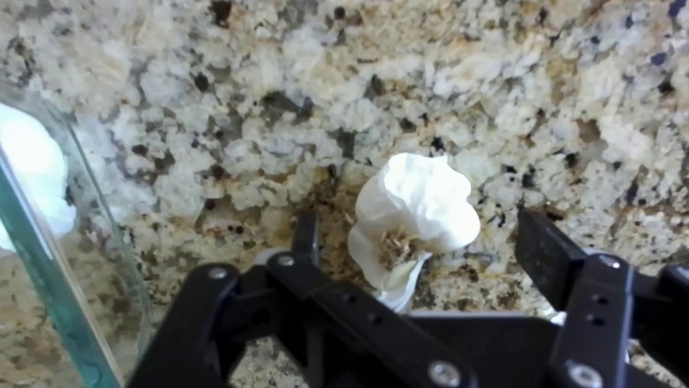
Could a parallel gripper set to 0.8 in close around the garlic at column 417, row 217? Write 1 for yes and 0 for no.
0
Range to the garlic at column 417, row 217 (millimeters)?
Roughly 133 mm.
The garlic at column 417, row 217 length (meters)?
Roughly 0.053 m.
